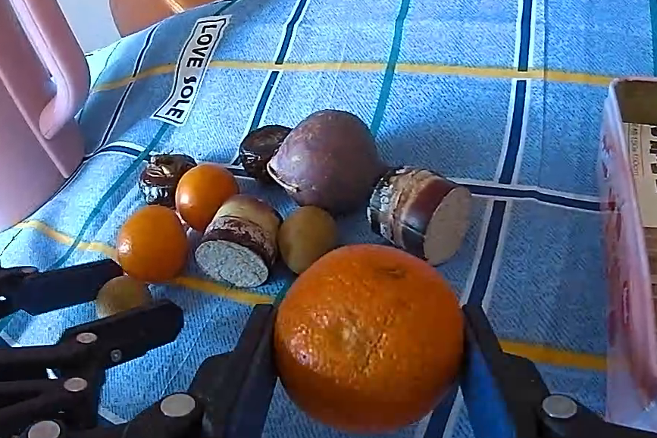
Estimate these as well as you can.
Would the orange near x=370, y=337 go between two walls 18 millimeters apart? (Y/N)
N.

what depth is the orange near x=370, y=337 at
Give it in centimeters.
Its depth is about 9.5 centimeters.

